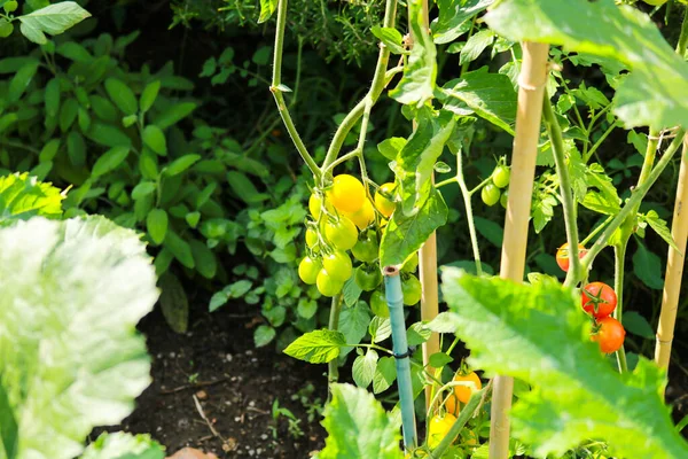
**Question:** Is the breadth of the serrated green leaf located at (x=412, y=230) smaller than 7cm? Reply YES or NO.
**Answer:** YES

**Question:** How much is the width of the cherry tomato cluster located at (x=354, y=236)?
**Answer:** 10.3cm

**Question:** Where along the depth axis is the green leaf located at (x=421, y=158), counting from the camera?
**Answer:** 99.6cm

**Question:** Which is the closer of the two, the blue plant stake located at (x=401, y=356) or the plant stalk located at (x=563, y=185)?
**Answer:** the plant stalk

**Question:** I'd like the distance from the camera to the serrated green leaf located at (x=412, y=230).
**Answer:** 108.0cm

